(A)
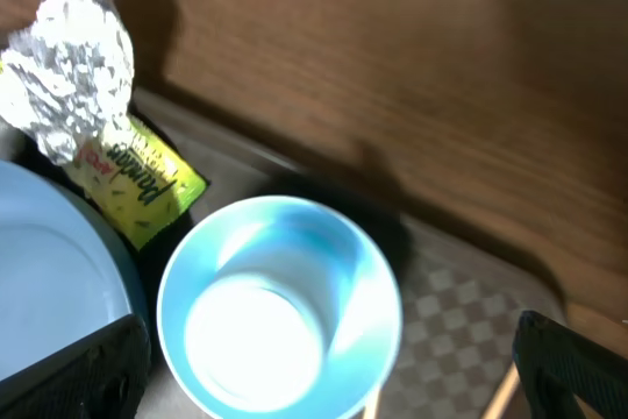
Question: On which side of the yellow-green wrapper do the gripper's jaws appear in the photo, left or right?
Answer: Right

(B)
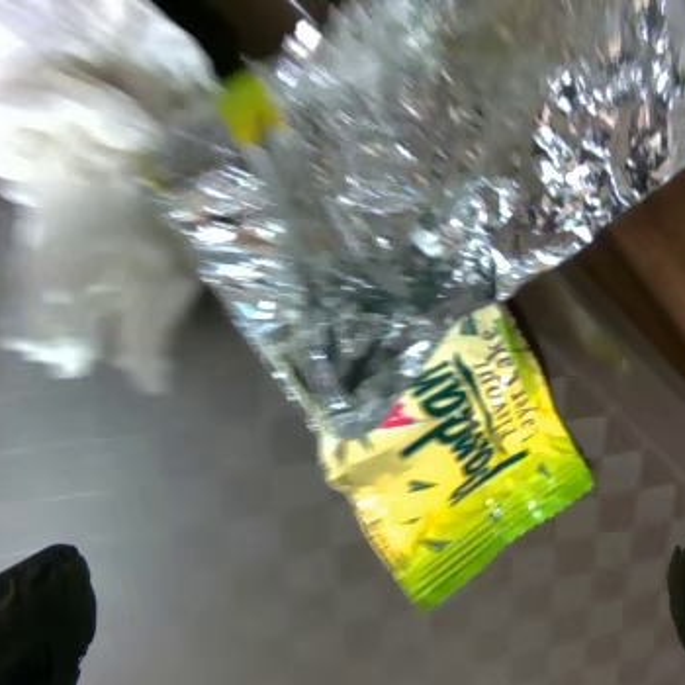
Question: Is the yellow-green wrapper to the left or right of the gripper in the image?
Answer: Right

